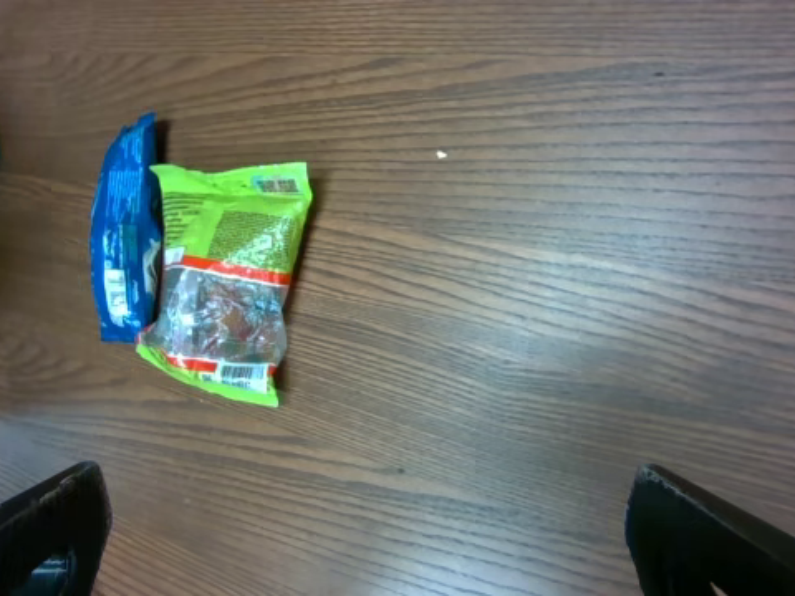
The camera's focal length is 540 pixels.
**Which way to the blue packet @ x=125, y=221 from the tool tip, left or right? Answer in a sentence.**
That's left.

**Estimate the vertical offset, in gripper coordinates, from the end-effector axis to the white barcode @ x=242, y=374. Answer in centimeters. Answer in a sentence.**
Shift 15 cm down.

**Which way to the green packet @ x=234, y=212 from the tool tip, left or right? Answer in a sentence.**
That's left.

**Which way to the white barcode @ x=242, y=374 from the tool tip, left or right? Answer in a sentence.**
That's left.

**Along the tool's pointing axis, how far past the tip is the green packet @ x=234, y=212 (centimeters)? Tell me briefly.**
About 31 cm.

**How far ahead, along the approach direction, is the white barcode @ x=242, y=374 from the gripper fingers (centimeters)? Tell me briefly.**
26 cm.

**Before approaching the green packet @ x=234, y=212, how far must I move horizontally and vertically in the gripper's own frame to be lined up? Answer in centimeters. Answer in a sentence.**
Shift 10 cm left and 4 cm down.

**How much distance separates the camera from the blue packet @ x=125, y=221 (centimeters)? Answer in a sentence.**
It's 42 cm away.

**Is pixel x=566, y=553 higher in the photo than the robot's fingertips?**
No.

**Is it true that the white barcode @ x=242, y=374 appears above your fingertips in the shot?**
Yes.

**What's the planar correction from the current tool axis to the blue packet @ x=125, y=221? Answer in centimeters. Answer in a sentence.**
It's 19 cm left and 5 cm down.

